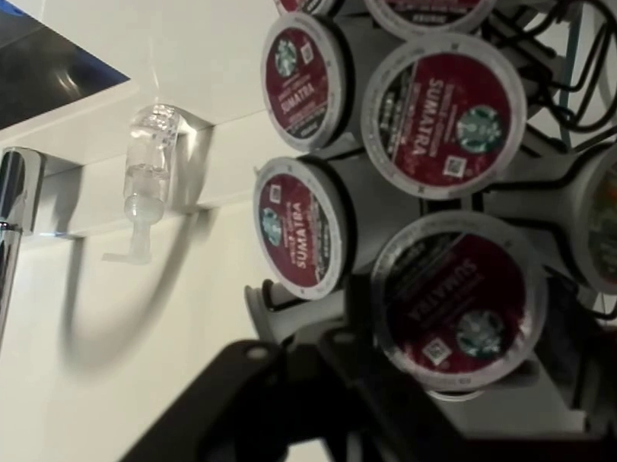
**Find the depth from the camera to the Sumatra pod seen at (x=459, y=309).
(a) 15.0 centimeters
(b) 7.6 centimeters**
a

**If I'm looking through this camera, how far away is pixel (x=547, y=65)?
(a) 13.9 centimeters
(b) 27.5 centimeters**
b

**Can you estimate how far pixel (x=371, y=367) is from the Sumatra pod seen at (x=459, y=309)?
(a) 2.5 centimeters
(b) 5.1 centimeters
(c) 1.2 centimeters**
b

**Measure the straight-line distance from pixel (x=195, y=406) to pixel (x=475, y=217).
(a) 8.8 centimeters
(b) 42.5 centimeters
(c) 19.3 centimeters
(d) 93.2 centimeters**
a

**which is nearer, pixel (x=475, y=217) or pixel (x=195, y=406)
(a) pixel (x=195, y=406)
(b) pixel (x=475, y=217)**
a

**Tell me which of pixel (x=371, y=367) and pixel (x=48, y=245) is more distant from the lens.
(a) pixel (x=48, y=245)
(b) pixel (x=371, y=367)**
a

